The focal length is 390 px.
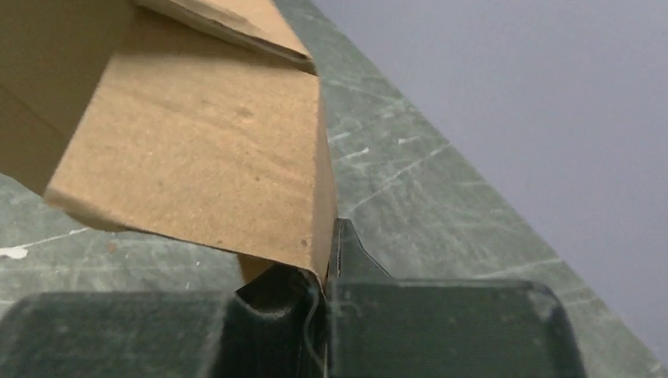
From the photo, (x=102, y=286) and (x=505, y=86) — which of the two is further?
(x=505, y=86)

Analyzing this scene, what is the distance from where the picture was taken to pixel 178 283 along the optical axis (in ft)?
1.213

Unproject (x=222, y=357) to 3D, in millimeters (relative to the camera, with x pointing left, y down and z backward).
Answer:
(10, 15, -34)

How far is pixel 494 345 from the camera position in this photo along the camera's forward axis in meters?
0.031

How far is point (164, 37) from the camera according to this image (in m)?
0.093

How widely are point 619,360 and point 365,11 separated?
0.682 m

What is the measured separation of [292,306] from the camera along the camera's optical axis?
0.068m

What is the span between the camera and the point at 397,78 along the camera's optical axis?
712 mm

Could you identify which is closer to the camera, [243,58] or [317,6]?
[243,58]

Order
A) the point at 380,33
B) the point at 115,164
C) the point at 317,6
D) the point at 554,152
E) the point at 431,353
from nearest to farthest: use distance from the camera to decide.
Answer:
the point at 431,353, the point at 115,164, the point at 554,152, the point at 380,33, the point at 317,6

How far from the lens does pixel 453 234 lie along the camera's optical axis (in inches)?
20.10

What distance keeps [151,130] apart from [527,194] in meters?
0.584

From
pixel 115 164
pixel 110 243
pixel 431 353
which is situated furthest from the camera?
pixel 110 243

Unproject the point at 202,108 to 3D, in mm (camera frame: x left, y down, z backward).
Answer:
(29, -18, -88)

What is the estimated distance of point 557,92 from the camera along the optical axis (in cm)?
49.6

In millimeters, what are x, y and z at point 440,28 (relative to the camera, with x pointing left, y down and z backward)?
(-173, -261, -616)

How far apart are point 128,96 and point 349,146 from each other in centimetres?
48.6

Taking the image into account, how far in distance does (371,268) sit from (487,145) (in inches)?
22.17

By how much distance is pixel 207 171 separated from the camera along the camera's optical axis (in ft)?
0.267

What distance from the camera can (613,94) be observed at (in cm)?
44.7

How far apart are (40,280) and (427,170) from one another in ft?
1.552

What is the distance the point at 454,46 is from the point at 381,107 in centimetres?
15.1
